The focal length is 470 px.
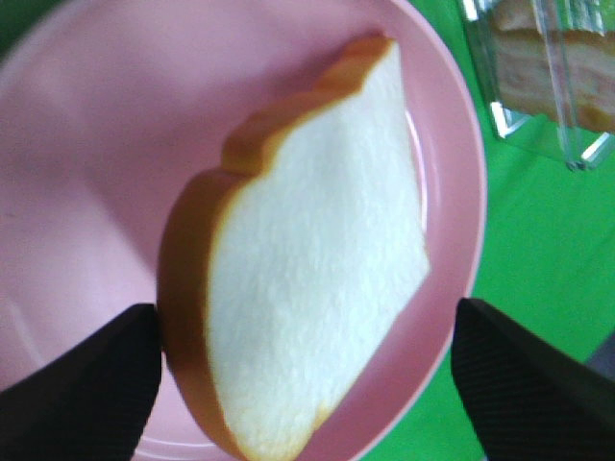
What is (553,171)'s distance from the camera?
302 mm

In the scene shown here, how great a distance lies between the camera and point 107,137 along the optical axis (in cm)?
15.0

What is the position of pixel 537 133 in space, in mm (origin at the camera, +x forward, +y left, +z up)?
(242, -117, 39)

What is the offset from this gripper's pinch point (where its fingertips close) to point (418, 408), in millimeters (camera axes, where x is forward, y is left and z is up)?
(170, -69, -90)

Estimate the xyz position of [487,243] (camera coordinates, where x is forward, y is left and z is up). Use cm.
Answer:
(28.5, -10.9, -2.0)

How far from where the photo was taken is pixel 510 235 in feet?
0.968

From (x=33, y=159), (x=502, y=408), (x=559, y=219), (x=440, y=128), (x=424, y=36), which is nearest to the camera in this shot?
(x=502, y=408)

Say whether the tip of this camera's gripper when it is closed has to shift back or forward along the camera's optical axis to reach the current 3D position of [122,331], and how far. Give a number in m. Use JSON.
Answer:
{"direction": "back", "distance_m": 0.022}

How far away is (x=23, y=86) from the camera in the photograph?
11.9 centimetres

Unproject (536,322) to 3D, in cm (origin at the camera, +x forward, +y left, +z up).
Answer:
(33.7, -16.3, -7.9)

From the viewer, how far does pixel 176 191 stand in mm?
170

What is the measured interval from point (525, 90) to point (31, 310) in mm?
226

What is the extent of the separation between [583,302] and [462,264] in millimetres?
194

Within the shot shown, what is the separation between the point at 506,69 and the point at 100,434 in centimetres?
22.6

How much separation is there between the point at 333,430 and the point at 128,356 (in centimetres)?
15.3

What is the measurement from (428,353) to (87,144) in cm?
18.2

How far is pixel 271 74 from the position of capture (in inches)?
6.94

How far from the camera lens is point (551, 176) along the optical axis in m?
0.302

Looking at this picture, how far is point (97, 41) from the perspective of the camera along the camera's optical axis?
0.431ft

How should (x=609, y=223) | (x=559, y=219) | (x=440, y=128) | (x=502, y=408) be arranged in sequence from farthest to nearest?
1. (x=609, y=223)
2. (x=559, y=219)
3. (x=440, y=128)
4. (x=502, y=408)

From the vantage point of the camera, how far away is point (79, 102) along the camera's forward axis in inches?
5.52

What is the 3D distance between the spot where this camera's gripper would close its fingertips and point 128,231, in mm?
80

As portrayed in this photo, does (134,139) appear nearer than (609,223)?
Yes

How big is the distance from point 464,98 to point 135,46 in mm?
130

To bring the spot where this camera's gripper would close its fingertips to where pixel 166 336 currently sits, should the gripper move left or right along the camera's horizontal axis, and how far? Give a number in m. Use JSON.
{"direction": "left", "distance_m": 0.034}

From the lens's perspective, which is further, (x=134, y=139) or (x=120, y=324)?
(x=134, y=139)
